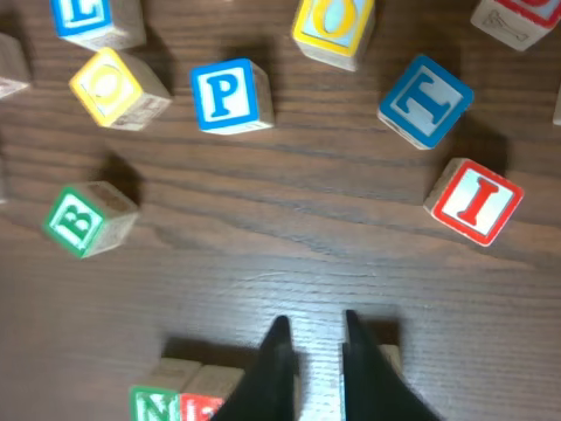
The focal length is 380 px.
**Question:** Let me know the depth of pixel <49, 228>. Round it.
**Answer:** About 8 inches.

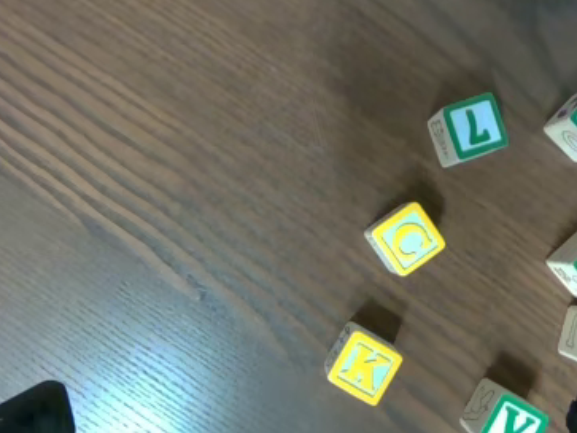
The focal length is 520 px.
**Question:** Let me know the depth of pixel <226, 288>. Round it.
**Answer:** About 12 inches.

